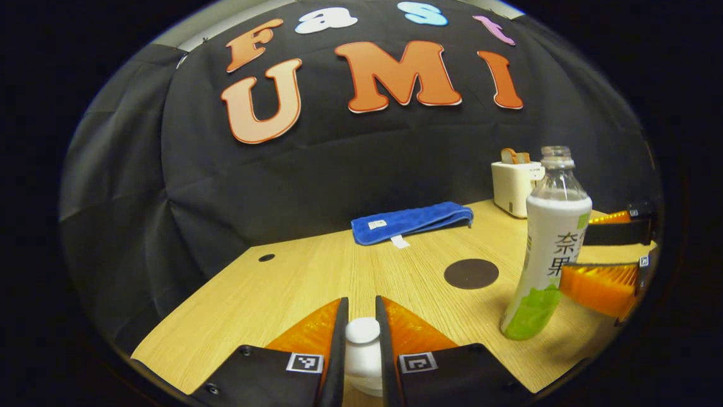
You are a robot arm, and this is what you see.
- the teacup lid at 363,331 / the spot at 254,235 distance (mm): 703
- the teacup lid at 363,331 depth from viewpoint (mm): 96
- which nearer the spot at 446,87 vs the spot at 254,235: spot at 446,87
- the spot at 519,268 z distance from camera (mm): 253
- straight-line distance the spot at 198,267 to the spot at 446,87 (mm): 1171
- the spot at 427,240 depth from viewpoint (mm): 488
- lens-to-spot at 335,167 distance (mm): 614
